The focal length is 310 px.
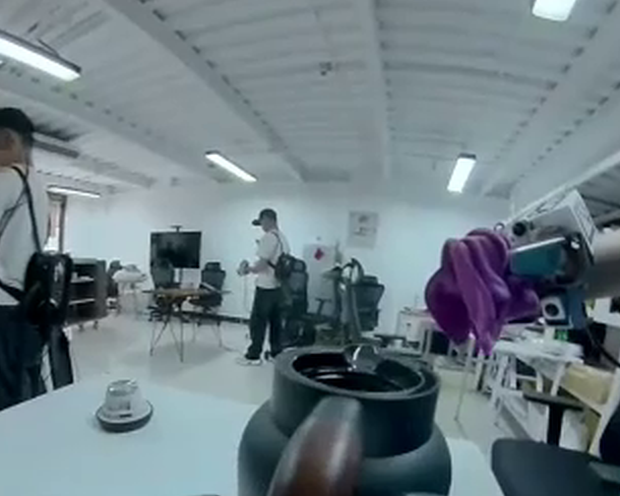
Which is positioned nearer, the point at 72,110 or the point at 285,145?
the point at 72,110

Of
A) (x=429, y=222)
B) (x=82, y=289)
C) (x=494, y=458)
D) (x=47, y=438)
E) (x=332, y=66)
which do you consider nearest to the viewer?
(x=47, y=438)

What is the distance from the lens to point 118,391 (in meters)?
0.392

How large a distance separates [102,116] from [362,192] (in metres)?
3.827

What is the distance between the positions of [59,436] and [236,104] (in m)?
3.668

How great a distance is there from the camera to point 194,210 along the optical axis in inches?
213.91

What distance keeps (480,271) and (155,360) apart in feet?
11.342

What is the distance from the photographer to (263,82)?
3.178 m

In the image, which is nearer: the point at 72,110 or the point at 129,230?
the point at 72,110

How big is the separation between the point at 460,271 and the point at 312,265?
4.555 metres

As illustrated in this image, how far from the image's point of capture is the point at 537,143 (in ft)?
10.784

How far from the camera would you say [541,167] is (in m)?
3.606

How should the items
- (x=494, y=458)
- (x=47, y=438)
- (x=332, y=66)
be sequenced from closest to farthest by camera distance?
(x=47, y=438) → (x=494, y=458) → (x=332, y=66)

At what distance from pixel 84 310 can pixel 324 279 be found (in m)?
3.645

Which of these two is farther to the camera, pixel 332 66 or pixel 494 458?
pixel 332 66

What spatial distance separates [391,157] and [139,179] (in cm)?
437.3

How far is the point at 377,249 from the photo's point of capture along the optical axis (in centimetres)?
488.4

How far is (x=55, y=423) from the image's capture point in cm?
33.5

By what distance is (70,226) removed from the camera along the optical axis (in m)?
5.577

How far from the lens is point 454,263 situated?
0.928ft

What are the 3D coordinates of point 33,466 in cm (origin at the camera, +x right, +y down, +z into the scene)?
(-35.0, 23.9, 23.1)

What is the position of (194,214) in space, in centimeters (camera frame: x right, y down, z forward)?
(-203.0, -65.6, 541.8)

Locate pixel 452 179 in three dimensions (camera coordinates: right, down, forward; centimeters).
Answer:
(184.8, -96.4, 401.5)
